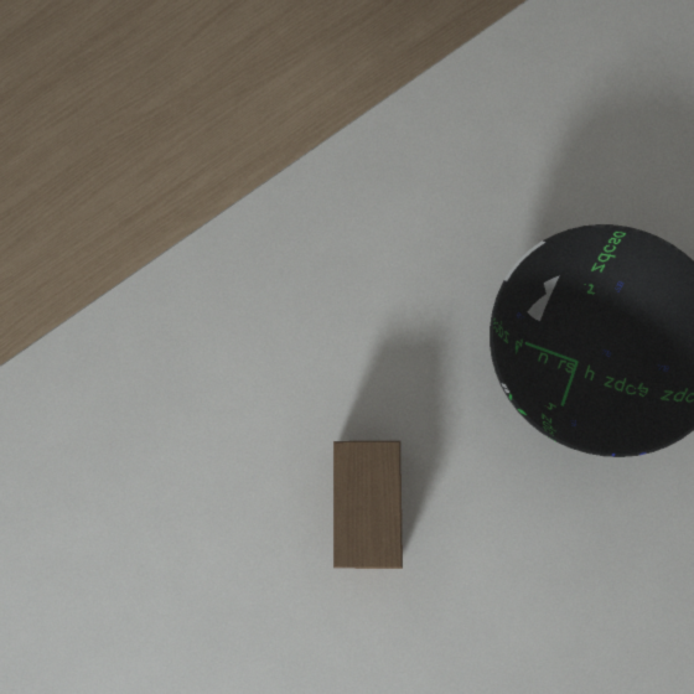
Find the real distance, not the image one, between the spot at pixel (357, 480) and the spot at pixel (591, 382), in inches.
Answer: 7.0
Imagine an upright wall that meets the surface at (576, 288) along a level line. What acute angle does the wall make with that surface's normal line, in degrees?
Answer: 47
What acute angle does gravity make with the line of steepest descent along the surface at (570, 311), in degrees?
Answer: 90
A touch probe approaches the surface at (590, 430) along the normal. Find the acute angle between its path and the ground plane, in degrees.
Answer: 37
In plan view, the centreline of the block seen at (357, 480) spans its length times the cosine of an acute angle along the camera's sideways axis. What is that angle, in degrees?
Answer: 90
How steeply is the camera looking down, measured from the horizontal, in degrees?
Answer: 79
